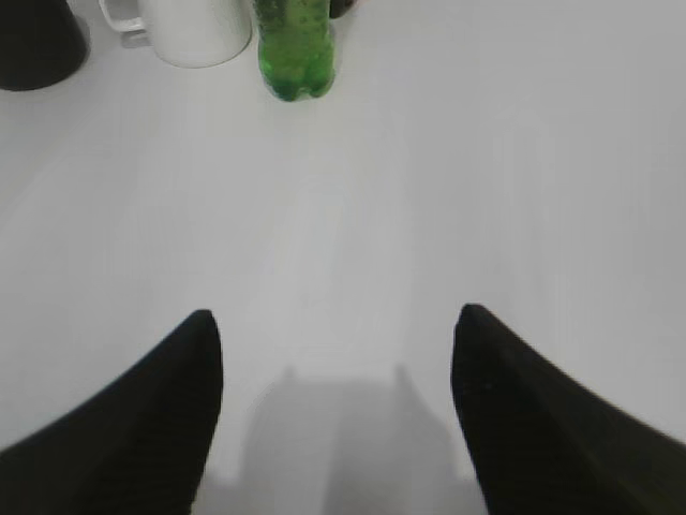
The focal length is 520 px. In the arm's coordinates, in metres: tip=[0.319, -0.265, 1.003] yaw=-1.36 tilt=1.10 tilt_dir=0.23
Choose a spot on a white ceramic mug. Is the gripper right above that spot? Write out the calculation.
White ceramic mug: at (194, 30)
Going straight down, the gripper lands at: (352, 501)
Error right in the picture ≈ -0.109 m
Error up in the picture ≈ 0.324 m
Picture right, in the arm's axes = (cos(yaw), sin(yaw)) = (cos(-1.36), sin(-1.36)) = (0.209, -0.978)
Picture up, in the arm's axes = (-sin(yaw), cos(yaw)) = (0.978, 0.209)
Move = error right × picture right + error up × picture up = -0.109 × (0.209, -0.978) + 0.324 × (0.978, 0.209) = (0.294, 0.174) m
Goal = tip + move = (0.319, -0.265) + (0.294, 0.174) = (0.613, -0.091) m
Length of the move = √(0.294² + 0.174²) = 0.342 m
Lined up (within 0.02 m)? 0.342 ≥ 0.02, so no
